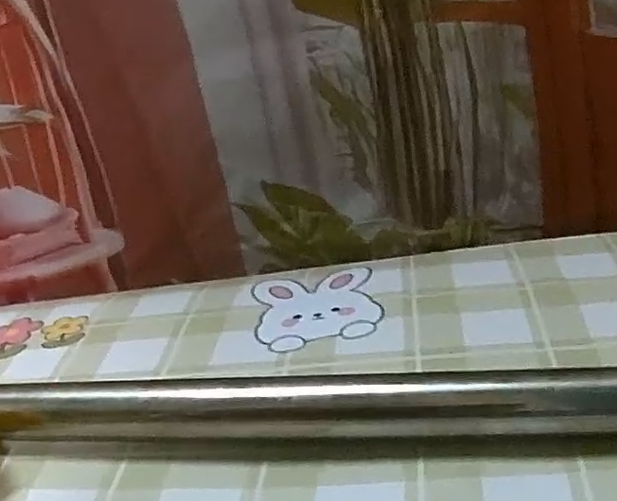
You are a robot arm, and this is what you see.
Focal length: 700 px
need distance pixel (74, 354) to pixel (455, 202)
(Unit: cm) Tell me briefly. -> Close to 38.0 cm.
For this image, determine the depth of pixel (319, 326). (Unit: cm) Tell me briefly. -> About 38.7 cm from the camera.
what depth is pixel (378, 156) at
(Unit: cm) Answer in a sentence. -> Pixel (378, 156) sits about 63.1 cm away.
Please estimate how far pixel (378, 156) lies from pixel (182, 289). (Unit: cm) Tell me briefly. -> About 24.9 cm.
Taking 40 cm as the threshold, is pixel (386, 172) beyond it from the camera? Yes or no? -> yes
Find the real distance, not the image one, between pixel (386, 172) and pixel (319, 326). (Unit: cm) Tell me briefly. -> 28.2 cm
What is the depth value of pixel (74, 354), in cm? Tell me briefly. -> Approximately 40.3 cm.
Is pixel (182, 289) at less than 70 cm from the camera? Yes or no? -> yes
